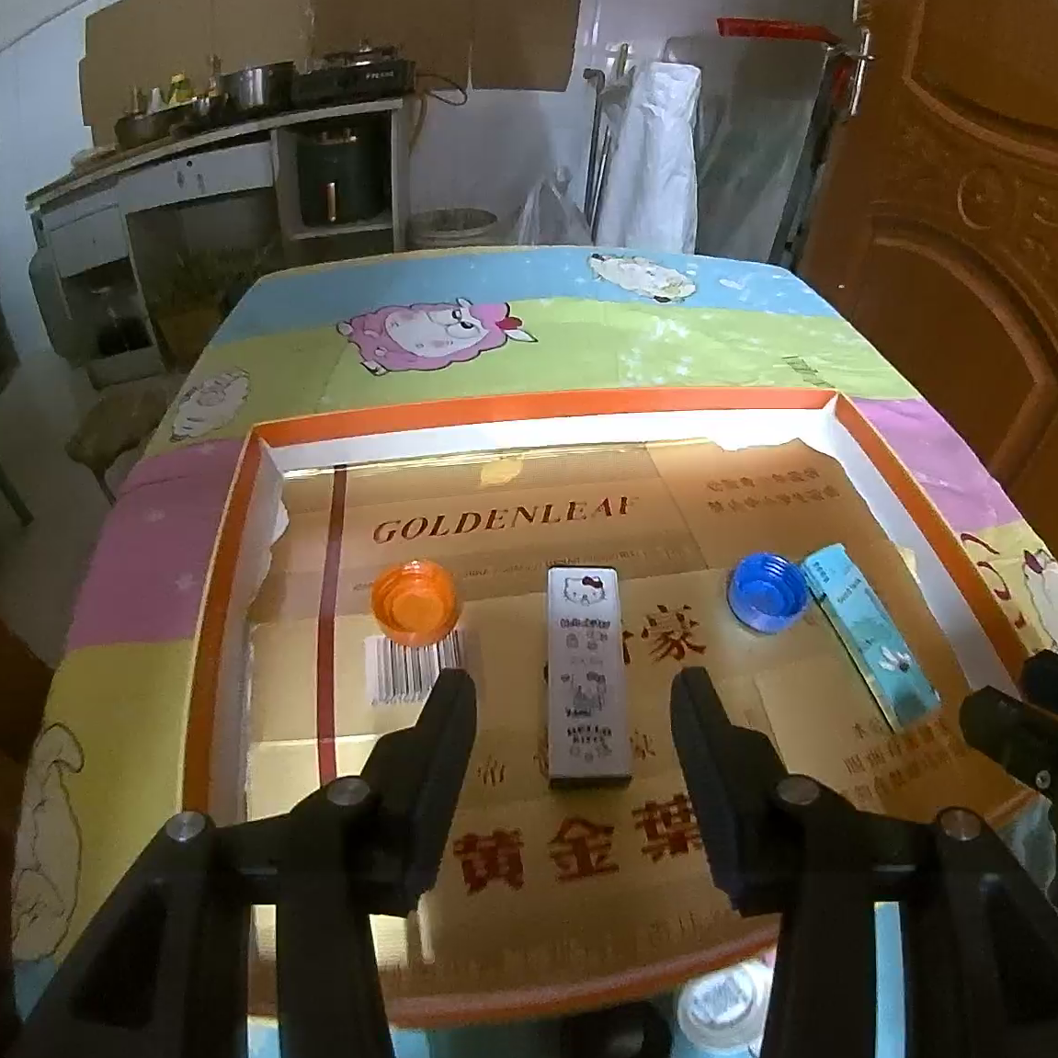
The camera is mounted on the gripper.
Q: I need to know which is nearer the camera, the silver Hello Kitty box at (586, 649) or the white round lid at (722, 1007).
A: white round lid
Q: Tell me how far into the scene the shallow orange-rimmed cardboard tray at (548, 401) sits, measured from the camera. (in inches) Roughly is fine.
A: 10
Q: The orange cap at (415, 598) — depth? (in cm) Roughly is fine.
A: 19
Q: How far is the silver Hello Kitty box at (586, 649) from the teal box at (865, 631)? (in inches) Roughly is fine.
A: 4
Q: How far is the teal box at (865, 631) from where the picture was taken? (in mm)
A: 197
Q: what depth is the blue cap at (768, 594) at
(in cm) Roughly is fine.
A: 21
